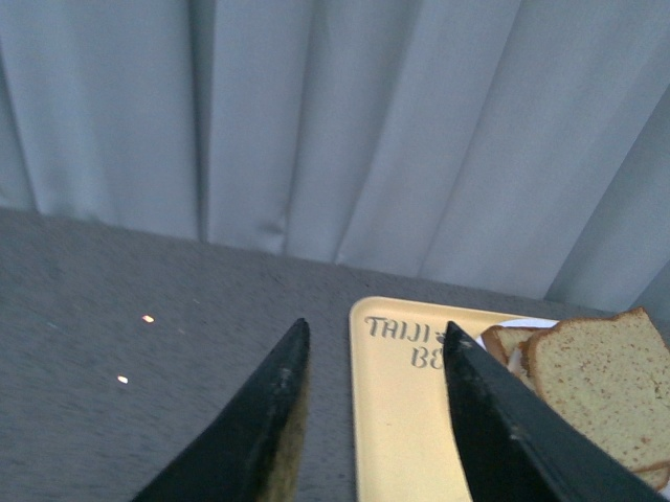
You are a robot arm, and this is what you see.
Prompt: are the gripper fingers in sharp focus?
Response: no, they're blurry

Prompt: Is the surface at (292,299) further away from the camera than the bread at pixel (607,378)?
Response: Yes

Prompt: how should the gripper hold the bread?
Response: gently, so it doesn't get squashed or torn

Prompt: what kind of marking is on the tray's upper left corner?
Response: dark printed lettering

